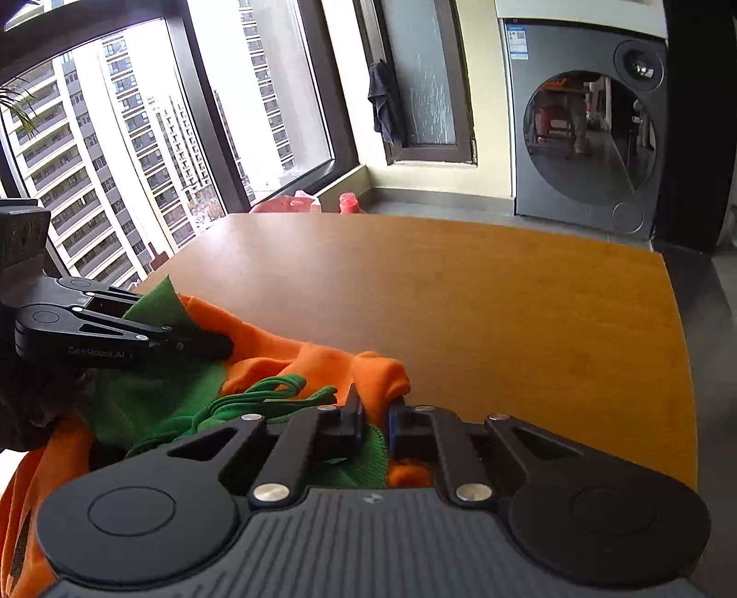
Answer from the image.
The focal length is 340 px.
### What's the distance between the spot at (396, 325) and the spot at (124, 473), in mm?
219 millimetres

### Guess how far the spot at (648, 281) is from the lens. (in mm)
235 millimetres

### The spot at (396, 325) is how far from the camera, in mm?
257 millimetres

